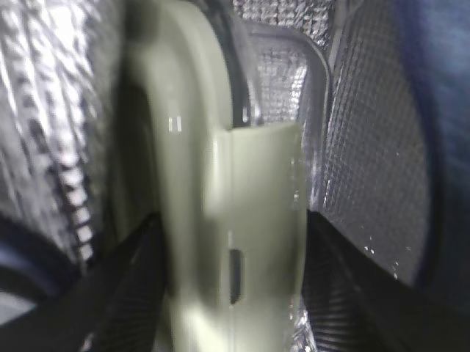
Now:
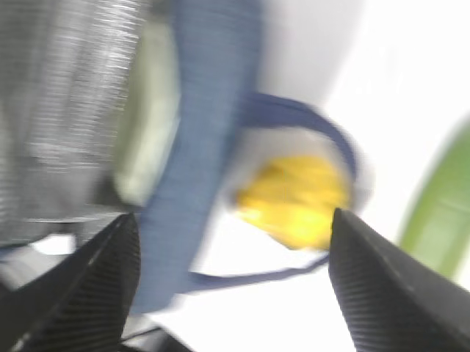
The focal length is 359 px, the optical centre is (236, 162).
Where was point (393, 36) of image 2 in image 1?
out of view
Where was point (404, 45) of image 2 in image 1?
out of view
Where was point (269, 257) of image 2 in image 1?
out of view
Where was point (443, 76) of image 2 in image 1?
out of view
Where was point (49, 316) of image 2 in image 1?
on the gripper
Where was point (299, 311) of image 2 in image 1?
out of view
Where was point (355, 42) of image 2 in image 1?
out of view
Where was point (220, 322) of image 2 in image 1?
out of view
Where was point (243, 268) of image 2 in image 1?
out of view
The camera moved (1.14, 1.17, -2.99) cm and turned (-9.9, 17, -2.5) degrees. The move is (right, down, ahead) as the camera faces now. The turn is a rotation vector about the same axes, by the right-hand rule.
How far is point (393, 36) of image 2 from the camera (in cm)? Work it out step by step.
Match in image 1: out of view, so can't triangulate
Estimated depth ≈ 25.8 cm
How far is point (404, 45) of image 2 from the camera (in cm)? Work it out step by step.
Match in image 1: out of view, so can't triangulate
Estimated depth ≈ 25.6 cm
